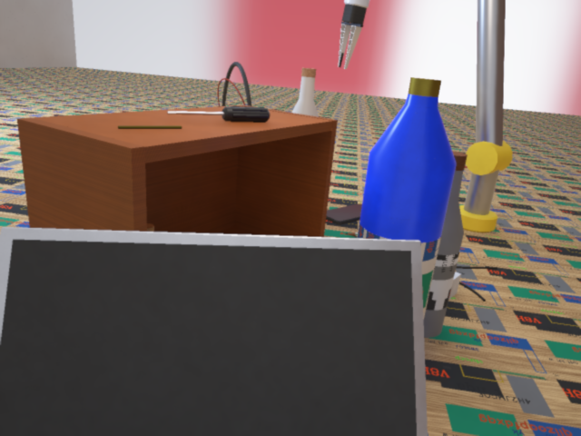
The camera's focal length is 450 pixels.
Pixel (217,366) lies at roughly 0.34m from the camera.
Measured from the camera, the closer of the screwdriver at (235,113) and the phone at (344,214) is the screwdriver.
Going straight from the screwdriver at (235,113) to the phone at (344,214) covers 0.46m.
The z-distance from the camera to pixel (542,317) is 0.65m.
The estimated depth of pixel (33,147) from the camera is 0.47m.
